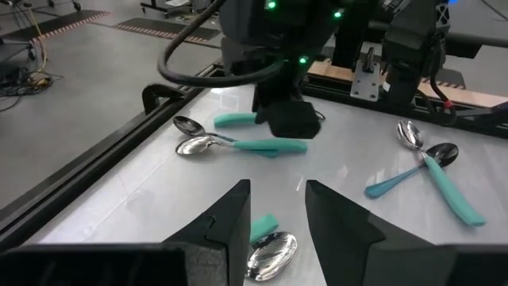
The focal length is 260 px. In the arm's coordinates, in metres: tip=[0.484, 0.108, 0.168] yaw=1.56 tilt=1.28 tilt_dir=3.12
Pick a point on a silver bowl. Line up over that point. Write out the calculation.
Silver bowl: at (271, 253)
Where the gripper would land: below the image
Offset right in the image ~ 0.011 m
Offset up in the image ~ 0.061 m
Image right, in the arm's axes = (cos(yaw), sin(yaw)) = (cos(1.56), sin(1.56)) = (0.011, 1.000)
Image up, in the arm's axes = (-sin(yaw), cos(yaw)) = (-1.000, 0.011)
Move = offset right * image right + offset up * image up = 0.011 * (0.011, 1.000) + 0.061 * (-1.000, 0.011) = (-0.061, 0.012) m
New position = tip + move = (0.484, 0.108) + (-0.061, 0.012) = (0.423, 0.120) m
Length of the move = sqrt((-0.061)**2 + 0.012**2) = 0.062 m
Lined up before moving (within 0.02 m)? 0.062 >= 0.02, so no
